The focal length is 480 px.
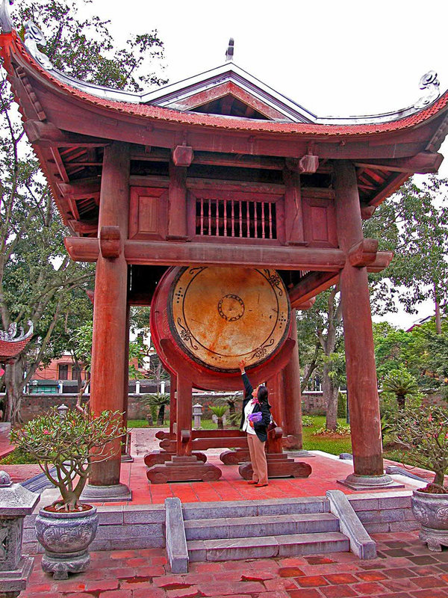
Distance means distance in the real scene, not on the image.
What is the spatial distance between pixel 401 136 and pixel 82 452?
5522 millimetres

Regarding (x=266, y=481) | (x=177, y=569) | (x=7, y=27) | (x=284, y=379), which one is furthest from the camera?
(x=284, y=379)

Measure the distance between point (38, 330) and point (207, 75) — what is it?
17.6 metres

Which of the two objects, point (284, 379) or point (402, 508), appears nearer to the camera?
point (402, 508)

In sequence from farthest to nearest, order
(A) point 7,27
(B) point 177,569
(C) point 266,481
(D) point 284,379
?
(D) point 284,379
(C) point 266,481
(A) point 7,27
(B) point 177,569

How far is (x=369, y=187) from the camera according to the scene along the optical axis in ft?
24.7

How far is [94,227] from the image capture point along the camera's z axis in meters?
8.15

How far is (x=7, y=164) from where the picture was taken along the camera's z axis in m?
17.8

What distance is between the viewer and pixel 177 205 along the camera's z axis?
6410 millimetres

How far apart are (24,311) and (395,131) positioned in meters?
16.0

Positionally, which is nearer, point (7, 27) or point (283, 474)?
point (7, 27)

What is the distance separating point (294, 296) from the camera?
28.1 feet

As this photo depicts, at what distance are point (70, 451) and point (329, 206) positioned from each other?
4.80m

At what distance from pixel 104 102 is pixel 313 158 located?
274 centimetres

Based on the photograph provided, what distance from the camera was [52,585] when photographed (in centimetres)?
400

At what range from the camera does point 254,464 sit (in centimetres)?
647

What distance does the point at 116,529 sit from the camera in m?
4.84

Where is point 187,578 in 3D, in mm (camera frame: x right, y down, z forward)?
(-319, 2417, 4121)

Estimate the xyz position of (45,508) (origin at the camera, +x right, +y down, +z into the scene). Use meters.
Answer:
(-1.65, 1.94, 4.43)

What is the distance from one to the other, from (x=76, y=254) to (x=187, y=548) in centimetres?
370

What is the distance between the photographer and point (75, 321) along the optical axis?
25172 mm

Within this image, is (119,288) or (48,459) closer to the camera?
(48,459)

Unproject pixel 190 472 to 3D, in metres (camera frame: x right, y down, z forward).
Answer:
(-0.45, 2.35, 6.47)
